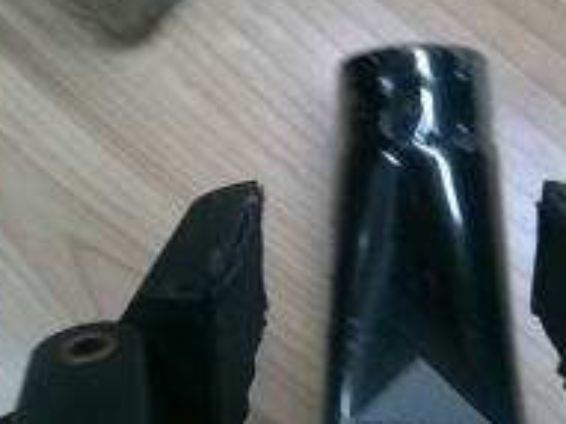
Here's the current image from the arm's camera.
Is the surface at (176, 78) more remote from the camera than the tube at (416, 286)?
yes

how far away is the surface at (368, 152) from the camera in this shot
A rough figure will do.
14 centimetres

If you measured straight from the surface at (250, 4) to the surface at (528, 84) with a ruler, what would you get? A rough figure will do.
8 centimetres

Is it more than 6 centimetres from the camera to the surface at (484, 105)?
yes

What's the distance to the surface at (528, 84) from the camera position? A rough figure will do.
17 centimetres

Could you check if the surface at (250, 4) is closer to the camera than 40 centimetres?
yes

